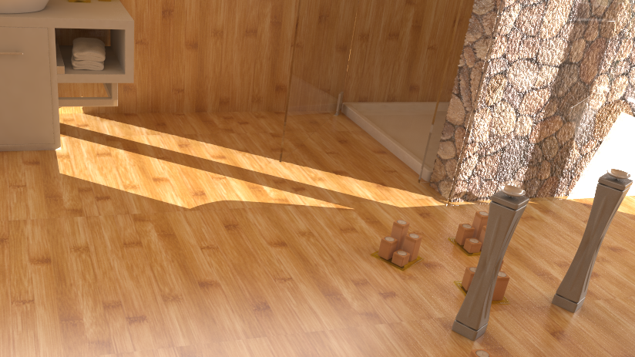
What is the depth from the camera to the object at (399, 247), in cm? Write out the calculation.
Edge pixels: (408, 223), (383, 259)
Real size across the view ≈ 15.7 cm
Apparent size = √((408 - 383)² + (259 - 223)²) = 44 px
Focal length ≈ 680 px
Distance = focal length · real size / apparent size = 680 · 15.7 / 44 = 242.6 cm
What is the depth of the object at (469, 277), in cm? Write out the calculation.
Edge pixels: (456, 283), (504, 295)
Real size across the view ≈ 16.5 cm
Apparent size = √((504 - 456)² + (295 - 283)²) = 49 px
Distance = focal length · real size / apparent size = 680 · 16.5 / 49 = 229.0 cm
